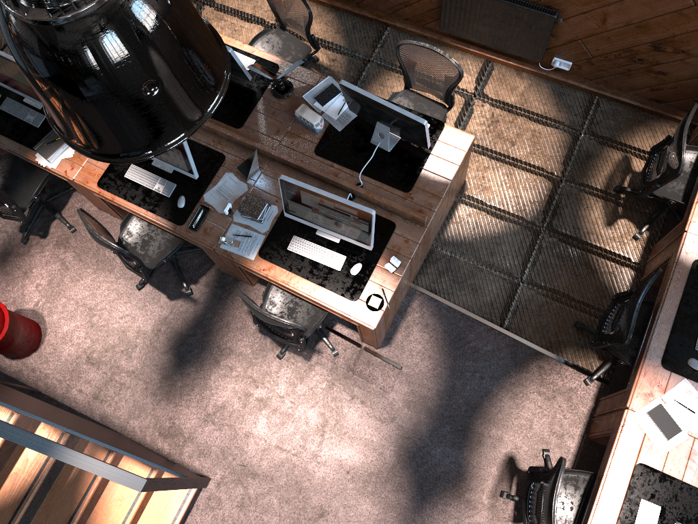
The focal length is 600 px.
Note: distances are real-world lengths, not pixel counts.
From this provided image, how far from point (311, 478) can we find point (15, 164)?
12.2ft

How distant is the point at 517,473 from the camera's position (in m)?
4.58

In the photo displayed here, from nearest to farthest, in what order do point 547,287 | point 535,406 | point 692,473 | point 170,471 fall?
1. point 692,473
2. point 170,471
3. point 535,406
4. point 547,287

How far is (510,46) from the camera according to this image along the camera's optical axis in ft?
18.0

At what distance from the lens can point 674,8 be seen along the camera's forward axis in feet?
14.8

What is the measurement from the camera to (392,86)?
229 inches

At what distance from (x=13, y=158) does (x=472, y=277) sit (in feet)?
13.6

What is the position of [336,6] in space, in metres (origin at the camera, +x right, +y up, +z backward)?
(-0.13, 2.59, -6.13)

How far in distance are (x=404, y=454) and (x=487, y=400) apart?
782 millimetres

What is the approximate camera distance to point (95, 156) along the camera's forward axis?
1.36 meters

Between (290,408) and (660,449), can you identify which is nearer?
(660,449)

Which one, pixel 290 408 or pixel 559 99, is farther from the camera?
pixel 559 99

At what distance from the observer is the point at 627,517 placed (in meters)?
3.76

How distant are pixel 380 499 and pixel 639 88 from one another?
4154 mm

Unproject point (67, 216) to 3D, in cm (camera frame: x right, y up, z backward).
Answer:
(-262, 42, -562)

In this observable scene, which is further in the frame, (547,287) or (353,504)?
(547,287)

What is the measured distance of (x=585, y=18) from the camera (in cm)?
495

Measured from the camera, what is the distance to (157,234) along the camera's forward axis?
16.3 feet

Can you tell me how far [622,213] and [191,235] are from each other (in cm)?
362

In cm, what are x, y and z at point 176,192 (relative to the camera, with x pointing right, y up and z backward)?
(-136, 55, -477)

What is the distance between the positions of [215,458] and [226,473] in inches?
6.0

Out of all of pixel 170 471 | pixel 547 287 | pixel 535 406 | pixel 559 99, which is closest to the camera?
pixel 170 471

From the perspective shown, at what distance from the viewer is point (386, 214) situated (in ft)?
15.0
